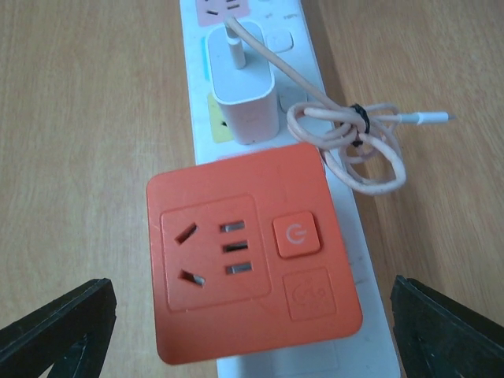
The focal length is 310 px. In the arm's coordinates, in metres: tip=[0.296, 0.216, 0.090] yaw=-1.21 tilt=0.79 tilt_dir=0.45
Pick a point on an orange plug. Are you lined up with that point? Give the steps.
Orange plug: at (248, 256)
Where the gripper would land if it went straight down: (251, 296)
Error right in the picture ≈ 0.000 m
Error up in the picture ≈ 0.011 m
Picture right, in the arm's axes = (cos(yaw), sin(yaw)) = (cos(-1.21), sin(-1.21)) = (0.353, -0.936)
Picture up, in the arm's axes = (-sin(yaw), cos(yaw)) = (0.936, 0.353)
Move = error right × picture right + error up × picture up = 0.000 × (0.353, -0.936) + 0.011 × (0.936, 0.353) = (0.010, 0.004) m
Target = tip + move = (0.296, 0.216) + (0.010, 0.004) = (0.306, 0.220) m
Length of the move = √(0.010² + 0.004²) = 0.011 m
Lined up (within 0.02 m)? 0.011 < 0.02, so yes
